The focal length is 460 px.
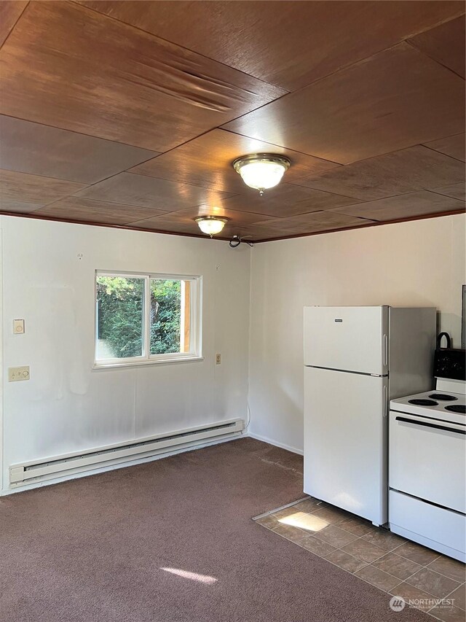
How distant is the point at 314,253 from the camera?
187 inches

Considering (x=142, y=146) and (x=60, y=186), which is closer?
(x=142, y=146)

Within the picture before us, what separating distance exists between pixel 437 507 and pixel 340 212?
7.17 ft

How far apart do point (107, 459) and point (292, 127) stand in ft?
11.8

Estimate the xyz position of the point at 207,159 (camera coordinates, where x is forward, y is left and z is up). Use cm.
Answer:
(228, 13, 75)

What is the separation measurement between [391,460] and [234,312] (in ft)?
8.65

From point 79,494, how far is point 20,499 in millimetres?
452

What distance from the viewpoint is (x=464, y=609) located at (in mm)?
2453

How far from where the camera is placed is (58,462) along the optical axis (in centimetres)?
408

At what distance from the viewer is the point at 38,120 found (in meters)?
1.83

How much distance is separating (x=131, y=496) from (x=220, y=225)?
7.82ft

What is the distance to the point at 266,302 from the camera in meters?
5.32

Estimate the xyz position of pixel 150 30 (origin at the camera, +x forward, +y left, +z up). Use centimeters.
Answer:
(122, 22, 74)

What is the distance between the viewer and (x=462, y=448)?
9.21ft

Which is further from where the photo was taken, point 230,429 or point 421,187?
point 230,429

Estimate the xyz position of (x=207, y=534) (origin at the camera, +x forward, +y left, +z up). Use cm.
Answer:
(323, 18, -156)

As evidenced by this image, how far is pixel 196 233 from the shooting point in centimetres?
488

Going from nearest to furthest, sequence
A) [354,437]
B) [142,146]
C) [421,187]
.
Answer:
[142,146] < [421,187] < [354,437]

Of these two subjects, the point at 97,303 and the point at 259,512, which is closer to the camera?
the point at 259,512

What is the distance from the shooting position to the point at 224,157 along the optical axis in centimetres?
226

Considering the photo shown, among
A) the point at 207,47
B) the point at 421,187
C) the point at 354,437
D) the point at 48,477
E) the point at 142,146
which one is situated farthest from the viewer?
the point at 48,477

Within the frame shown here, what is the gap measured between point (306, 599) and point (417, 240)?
2771 millimetres

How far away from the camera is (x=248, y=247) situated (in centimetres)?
546
